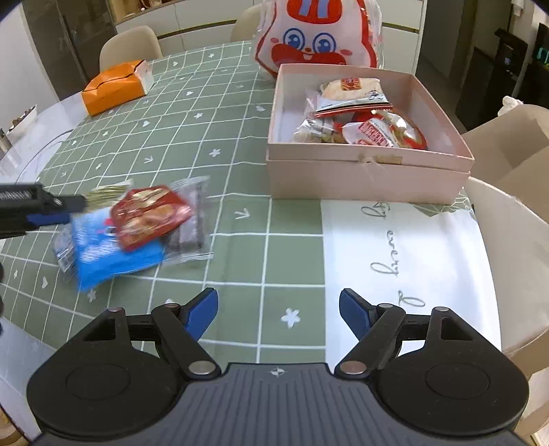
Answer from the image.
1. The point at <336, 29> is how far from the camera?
Roughly 27.9 centimetres
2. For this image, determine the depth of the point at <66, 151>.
Roughly 36.8 centimetres
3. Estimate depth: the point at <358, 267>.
Roughly 20.4 centimetres
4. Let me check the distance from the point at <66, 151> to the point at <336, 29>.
Roughly 53.7 centimetres
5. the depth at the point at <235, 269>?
Roughly 21.1 centimetres
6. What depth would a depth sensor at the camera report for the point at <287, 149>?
Roughly 20.0 centimetres
